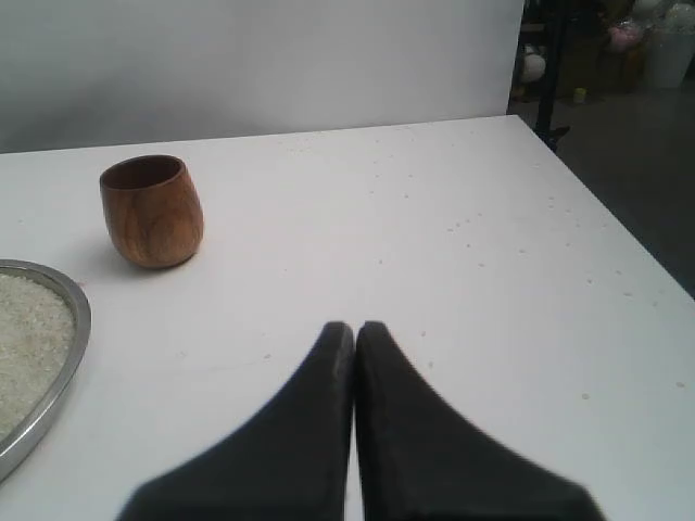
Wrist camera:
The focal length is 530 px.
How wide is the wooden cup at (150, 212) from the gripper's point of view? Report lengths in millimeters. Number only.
73

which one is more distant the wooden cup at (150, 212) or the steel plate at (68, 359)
wooden cup

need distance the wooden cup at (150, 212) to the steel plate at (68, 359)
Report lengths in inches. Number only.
5.0

